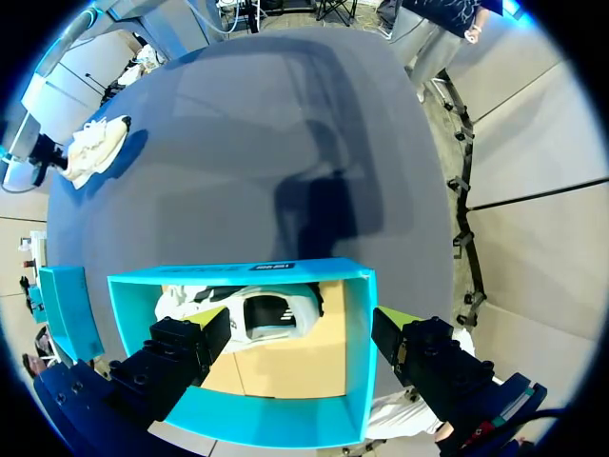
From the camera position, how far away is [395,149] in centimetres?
33.6

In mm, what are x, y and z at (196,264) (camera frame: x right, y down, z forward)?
(-196, 57, 332)

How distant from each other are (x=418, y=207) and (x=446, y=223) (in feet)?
0.26

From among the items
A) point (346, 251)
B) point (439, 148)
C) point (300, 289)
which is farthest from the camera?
point (439, 148)

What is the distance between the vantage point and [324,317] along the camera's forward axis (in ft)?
1.05

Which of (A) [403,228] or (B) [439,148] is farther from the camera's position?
(B) [439,148]

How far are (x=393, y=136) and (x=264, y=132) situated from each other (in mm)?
253

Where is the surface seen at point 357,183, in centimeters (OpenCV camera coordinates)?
(9.5, -8.7, 33.4)

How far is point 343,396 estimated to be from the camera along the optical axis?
307 millimetres

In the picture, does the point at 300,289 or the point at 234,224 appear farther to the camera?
the point at 234,224

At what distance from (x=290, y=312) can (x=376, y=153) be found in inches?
12.24

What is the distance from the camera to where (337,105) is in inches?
13.42

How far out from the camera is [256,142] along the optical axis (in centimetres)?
34.0

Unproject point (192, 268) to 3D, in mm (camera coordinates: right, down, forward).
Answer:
(-189, 60, 306)

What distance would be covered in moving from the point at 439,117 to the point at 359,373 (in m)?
1.72

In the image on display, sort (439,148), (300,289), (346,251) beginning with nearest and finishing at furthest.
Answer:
1. (300,289)
2. (346,251)
3. (439,148)

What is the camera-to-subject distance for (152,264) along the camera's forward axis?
0.33m

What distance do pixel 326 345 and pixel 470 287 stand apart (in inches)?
56.24

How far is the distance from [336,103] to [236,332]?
43.1 centimetres

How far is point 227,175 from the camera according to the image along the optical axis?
1.109ft

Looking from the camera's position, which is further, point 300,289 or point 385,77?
point 385,77

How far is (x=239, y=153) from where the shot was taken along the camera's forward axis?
34.0 cm

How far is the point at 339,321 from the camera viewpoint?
31.9 cm
